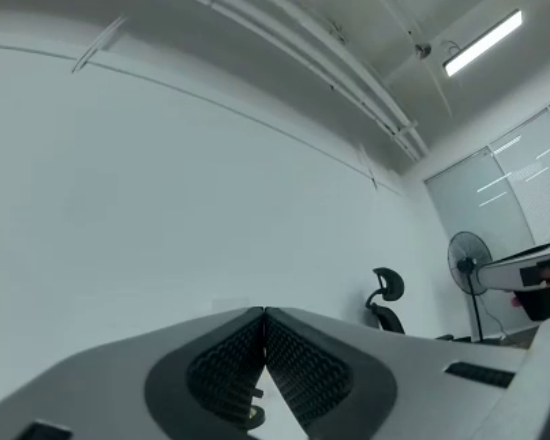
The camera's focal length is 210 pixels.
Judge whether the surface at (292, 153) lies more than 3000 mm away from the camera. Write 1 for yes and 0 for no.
0
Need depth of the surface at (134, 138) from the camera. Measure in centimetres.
70.0 cm
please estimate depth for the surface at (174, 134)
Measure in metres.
0.828 m
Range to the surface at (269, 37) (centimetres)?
118.0 cm
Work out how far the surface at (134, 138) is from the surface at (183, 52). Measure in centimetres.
96.4 cm
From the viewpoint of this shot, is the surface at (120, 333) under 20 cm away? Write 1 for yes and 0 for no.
0
